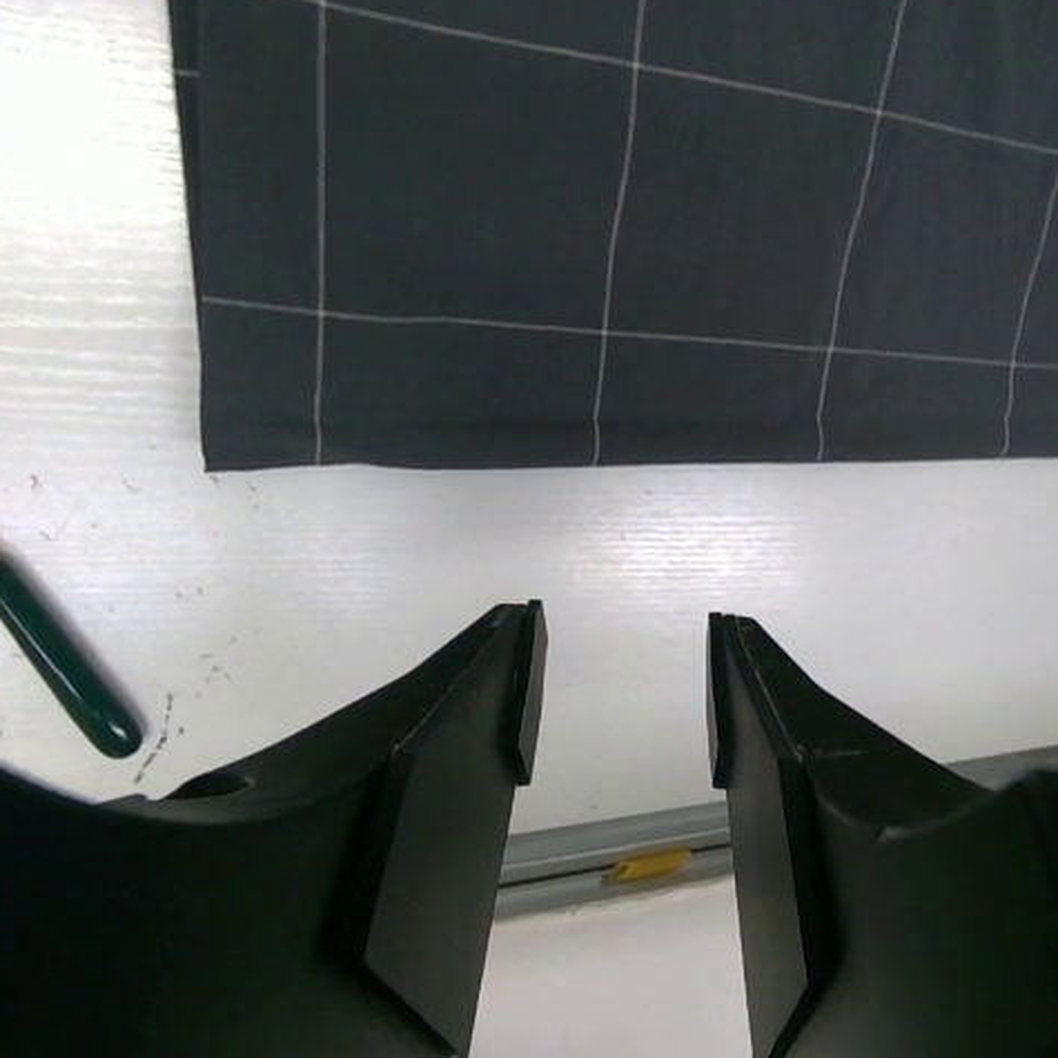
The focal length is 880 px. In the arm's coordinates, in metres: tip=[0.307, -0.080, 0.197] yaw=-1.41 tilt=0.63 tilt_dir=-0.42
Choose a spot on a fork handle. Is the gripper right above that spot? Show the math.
Fork handle: at (43, 649)
Where the gripper would land: (446, 404)
Offset right in the picture ≈ -0.138 m
Offset up in the picture ≈ -0.073 m
Picture right, in the arm's axes = (cos(yaw), sin(yaw)) = (cos(-1.41), sin(-1.41)) = (0.160, -0.987)
Picture up, in the arm's axes = (-sin(yaw), cos(yaw)) = (0.987, 0.160)
Move = offset right × picture right + offset up × picture up = -0.138 × (0.160, -0.987) + (-0.073) × (0.987, 0.160) = (-0.094, 0.125) m
Target = tip + move = (0.307, -0.080) + (-0.094, 0.125) = (0.213, 0.045) m
Distance to move = √((-0.094)² + 0.125²) = 0.156 m
Lined up (within 0.02 m)? 0.156 ≥ 0.02, so no
